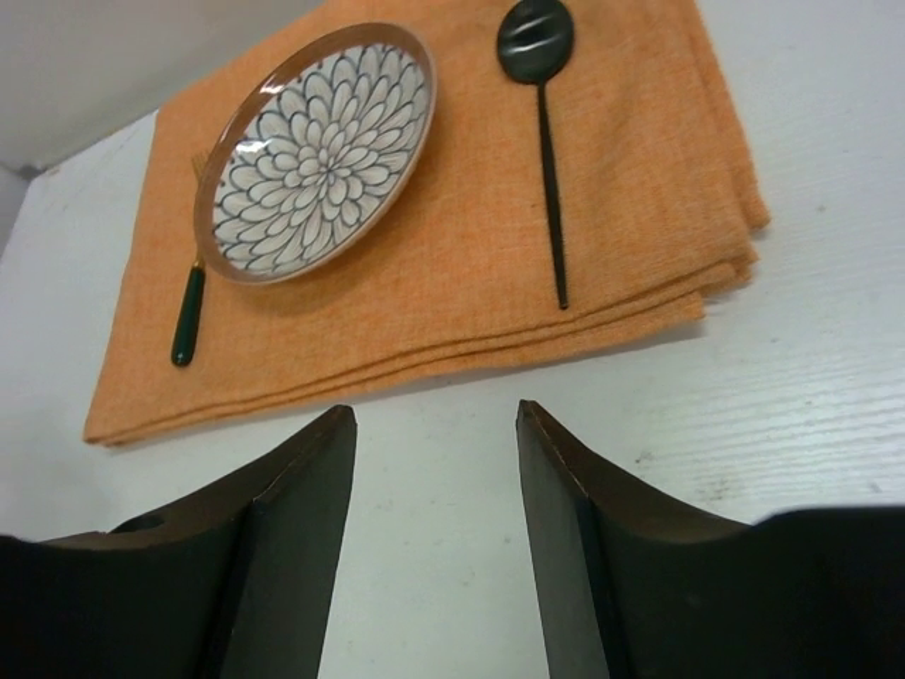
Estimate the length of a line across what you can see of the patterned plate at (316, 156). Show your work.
Actual size ≈ 19.9 cm
Edge pixels: (228, 277), (405, 30)
Apparent size = √((405 − 228)² + (277 − 30)²) = 304 px
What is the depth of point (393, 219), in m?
0.347
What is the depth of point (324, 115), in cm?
42.0
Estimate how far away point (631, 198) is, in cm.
26.0
